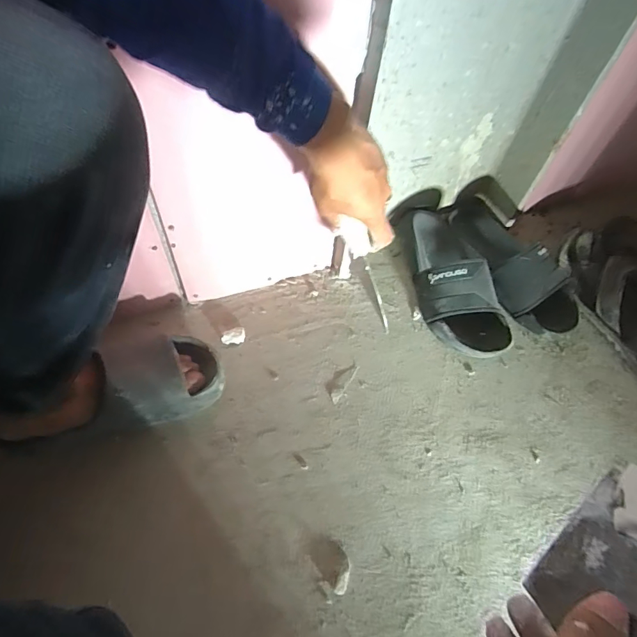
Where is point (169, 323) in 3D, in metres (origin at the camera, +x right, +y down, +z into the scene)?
(-0.218, 0.008, 0.645)

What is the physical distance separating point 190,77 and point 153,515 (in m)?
0.45

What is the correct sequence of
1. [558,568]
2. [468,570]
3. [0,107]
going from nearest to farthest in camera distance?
[0,107] < [558,568] < [468,570]

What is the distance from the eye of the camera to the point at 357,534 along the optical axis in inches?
20.21

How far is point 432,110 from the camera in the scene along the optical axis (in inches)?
23.05

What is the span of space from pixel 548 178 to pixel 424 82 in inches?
12.32

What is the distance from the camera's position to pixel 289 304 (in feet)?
2.21

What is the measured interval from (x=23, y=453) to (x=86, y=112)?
0.48 metres

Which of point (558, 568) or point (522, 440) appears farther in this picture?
point (522, 440)

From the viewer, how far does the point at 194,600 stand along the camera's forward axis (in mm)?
459

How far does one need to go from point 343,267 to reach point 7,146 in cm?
54.8

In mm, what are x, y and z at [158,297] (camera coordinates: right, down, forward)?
(-230, -30, 633)

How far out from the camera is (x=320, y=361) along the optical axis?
2.063 feet

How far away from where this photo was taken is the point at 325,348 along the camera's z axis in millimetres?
639

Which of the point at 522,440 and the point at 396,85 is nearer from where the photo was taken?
the point at 396,85

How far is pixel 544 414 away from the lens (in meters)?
0.61

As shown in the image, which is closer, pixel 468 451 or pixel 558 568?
pixel 558 568

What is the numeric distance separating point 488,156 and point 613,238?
0.859 ft

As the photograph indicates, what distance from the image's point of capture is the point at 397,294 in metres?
0.69

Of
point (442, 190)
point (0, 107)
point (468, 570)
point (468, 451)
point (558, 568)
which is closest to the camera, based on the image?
point (0, 107)

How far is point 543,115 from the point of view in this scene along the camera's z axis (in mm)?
618

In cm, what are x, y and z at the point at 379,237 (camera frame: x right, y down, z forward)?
(6.4, -8.5, 46.3)

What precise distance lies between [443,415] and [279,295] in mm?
296
